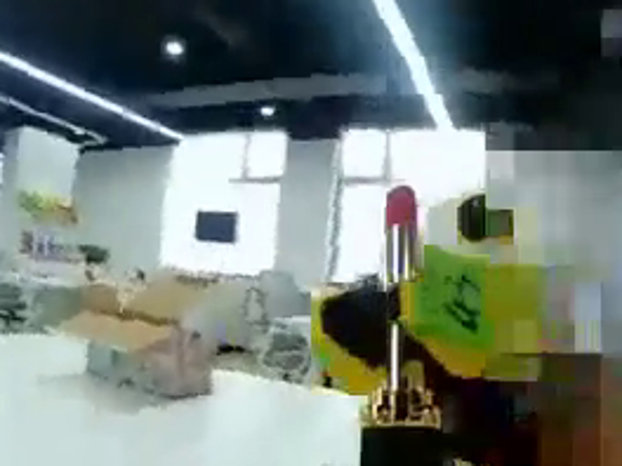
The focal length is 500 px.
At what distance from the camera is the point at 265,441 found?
0.632 metres

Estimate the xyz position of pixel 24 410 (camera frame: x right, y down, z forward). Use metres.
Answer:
(-0.422, 0.247, 0.596)

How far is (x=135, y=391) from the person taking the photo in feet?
2.653

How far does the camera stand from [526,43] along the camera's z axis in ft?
11.215

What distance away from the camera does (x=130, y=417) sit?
0.663 m

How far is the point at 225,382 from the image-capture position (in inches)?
37.83

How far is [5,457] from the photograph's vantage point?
16.97 inches

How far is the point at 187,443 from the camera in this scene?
1.940ft

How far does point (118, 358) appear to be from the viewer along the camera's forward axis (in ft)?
2.754

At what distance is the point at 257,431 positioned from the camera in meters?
0.670
